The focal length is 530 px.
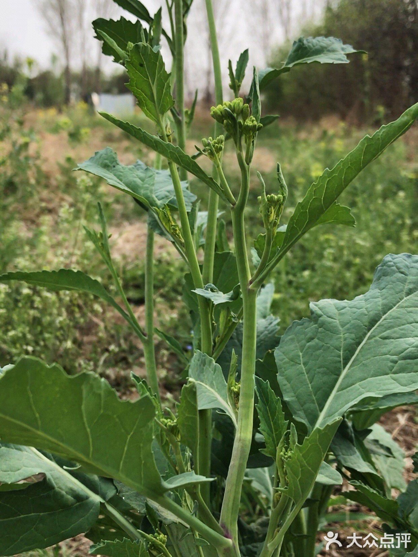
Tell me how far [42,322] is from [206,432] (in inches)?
58.0

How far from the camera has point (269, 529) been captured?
2.54ft

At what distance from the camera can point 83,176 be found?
2.42m

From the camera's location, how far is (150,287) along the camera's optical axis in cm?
106

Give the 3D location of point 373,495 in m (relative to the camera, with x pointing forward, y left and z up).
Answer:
(0.87, -0.27, -0.36)

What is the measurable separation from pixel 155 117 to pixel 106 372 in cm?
147

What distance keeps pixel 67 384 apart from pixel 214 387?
260 millimetres

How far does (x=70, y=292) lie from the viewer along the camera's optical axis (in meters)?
2.03

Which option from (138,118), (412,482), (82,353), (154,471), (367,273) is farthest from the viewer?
(138,118)

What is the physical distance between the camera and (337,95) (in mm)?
11125

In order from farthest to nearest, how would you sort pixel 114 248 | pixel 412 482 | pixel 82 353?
pixel 114 248 → pixel 82 353 → pixel 412 482

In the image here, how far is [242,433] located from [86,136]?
164 inches

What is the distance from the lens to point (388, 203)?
3.54 m

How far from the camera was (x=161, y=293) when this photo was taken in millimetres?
2961

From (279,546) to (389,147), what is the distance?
590cm

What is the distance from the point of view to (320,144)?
19.4 feet

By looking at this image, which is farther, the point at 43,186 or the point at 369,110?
the point at 369,110

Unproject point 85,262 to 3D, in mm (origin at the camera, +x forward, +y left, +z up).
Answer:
(2338, 549, 72)

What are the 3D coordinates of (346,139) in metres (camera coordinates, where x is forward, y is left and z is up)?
(8.34, -2.17, 2.20)

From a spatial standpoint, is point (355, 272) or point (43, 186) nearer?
point (355, 272)

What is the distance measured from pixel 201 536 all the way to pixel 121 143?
244 inches

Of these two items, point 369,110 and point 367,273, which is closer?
point 367,273

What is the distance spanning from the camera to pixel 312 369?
916mm
